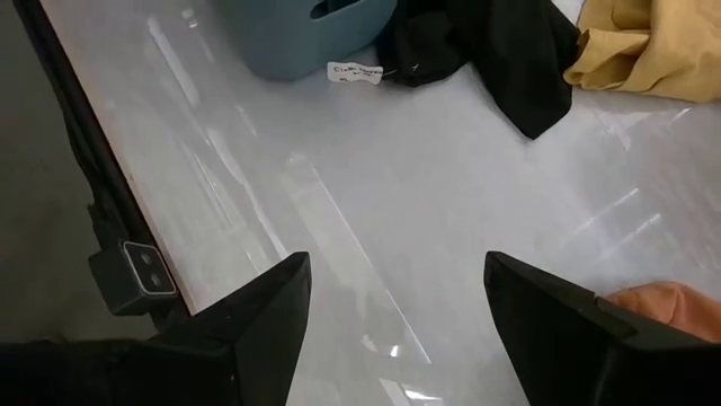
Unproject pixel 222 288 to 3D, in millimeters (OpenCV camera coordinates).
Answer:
(-118, 68, 299)

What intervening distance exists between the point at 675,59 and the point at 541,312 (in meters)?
0.39

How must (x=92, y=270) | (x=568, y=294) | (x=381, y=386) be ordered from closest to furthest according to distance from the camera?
1. (x=568, y=294)
2. (x=92, y=270)
3. (x=381, y=386)

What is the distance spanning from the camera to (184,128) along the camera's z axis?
332mm

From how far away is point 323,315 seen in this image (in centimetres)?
29.9

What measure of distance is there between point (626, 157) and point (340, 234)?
291 mm

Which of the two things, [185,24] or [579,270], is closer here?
[579,270]

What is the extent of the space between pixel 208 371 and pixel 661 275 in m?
0.40

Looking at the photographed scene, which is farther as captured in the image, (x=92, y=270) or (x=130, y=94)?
(x=130, y=94)

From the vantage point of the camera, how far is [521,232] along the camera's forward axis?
1.081 ft

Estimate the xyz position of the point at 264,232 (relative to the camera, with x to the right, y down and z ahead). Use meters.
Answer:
(-0.087, 0.024, 0.313)

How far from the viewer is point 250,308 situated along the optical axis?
7.0 cm

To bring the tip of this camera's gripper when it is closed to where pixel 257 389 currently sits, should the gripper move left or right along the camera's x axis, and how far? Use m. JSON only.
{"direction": "left", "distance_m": 0.031}

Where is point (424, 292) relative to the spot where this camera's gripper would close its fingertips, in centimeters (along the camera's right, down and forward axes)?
(3.8, 5.6, 20.0)

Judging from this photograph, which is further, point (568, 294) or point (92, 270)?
point (92, 270)

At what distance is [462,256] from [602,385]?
26.4 cm

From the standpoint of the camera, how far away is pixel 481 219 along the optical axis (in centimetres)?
33.0

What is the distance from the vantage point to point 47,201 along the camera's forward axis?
3.616ft

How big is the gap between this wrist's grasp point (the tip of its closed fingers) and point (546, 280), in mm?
40

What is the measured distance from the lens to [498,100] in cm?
35.1

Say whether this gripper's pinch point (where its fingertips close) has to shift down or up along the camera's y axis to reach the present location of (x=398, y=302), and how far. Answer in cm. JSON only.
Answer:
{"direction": "down", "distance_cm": 6.3}

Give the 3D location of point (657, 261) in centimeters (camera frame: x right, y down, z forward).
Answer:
(26.7, 5.2, 33.2)

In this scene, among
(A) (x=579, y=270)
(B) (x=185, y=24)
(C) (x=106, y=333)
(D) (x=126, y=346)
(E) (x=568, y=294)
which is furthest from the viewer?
(C) (x=106, y=333)

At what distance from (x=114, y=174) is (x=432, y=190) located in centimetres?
28.1

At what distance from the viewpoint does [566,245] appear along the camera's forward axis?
1.081ft

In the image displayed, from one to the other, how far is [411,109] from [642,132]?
23.7 centimetres

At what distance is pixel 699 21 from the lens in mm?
346
